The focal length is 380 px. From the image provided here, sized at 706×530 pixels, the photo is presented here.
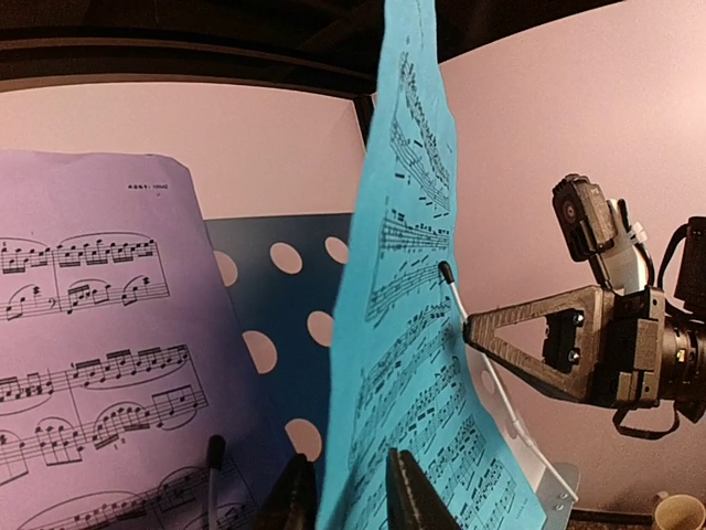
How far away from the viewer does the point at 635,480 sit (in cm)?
52.6

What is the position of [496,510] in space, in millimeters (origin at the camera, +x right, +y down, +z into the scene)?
(87, 139, 173)

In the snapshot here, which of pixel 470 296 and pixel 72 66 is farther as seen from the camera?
pixel 72 66

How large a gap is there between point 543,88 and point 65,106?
2.338 feet

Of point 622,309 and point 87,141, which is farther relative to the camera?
point 87,141

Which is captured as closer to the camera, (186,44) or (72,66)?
(72,66)

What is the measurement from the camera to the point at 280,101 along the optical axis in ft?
1.990

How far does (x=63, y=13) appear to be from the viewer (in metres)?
1.273

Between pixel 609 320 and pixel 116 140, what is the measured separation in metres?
0.519

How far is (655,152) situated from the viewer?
1.420 ft

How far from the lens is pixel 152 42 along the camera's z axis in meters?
1.719

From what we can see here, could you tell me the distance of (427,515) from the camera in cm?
6.2

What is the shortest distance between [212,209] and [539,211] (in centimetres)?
53.4

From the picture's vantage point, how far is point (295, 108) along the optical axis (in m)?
0.631

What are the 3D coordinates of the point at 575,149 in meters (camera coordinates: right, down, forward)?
(0.385, -0.195, 0.528)

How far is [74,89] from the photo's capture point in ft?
1.157

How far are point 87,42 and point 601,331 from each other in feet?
7.540

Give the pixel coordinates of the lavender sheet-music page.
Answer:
(88, 353)
